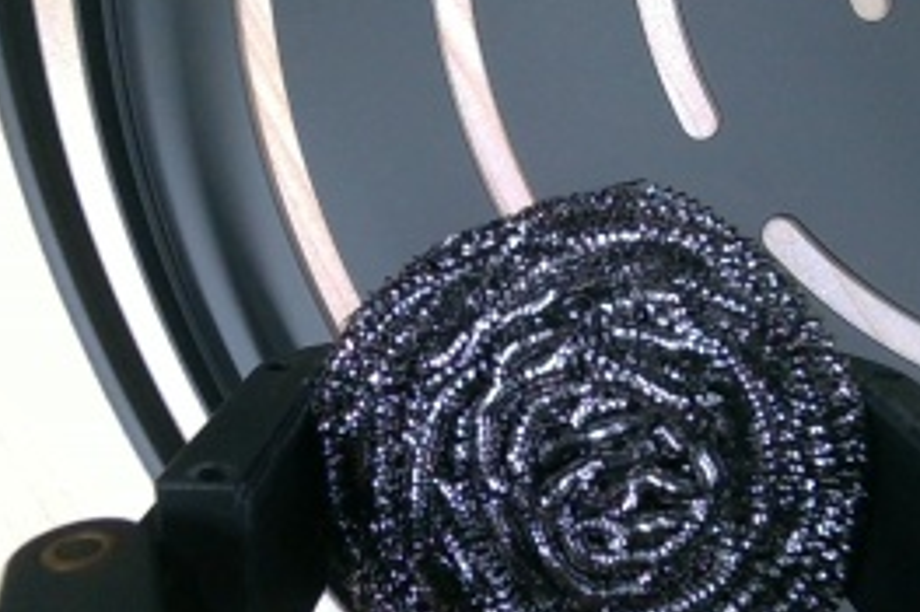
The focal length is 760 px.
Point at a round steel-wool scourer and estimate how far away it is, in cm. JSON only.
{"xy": [592, 400], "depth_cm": 7.4}
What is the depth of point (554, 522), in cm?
7.5
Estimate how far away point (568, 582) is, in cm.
7.6
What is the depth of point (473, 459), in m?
0.075
